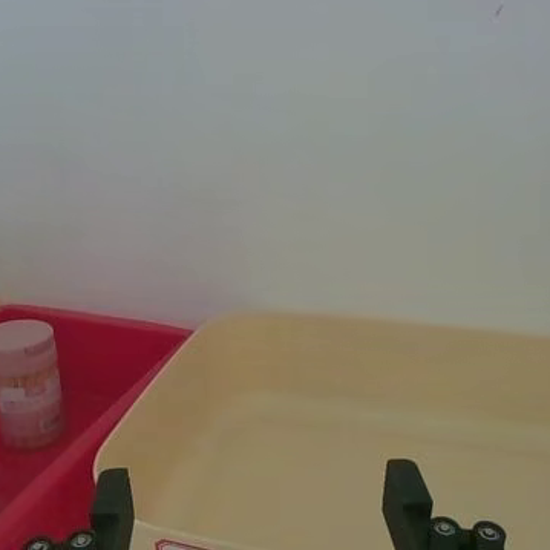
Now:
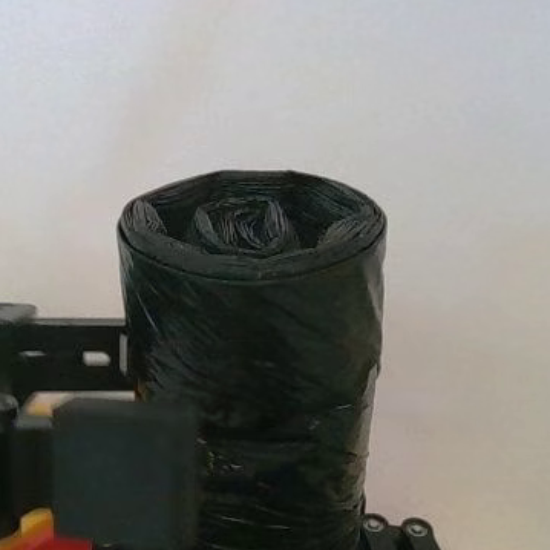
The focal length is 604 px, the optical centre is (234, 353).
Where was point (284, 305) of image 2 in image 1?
moved
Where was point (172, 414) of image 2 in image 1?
on the gripper
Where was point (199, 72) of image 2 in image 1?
out of view
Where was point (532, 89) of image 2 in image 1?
out of view
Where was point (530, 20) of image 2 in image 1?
out of view
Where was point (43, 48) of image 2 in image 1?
out of view
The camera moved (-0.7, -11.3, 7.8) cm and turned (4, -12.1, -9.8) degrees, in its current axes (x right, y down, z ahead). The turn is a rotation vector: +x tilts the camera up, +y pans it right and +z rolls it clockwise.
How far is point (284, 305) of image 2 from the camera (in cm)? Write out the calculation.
In image 1: it moved, so can't triangulate
Estimated depth ≈ 9.1 cm
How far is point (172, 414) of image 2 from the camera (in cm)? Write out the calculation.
In image 1: it moves with the camera, so can't triangulate
Estimated depth ≈ 8.6 cm
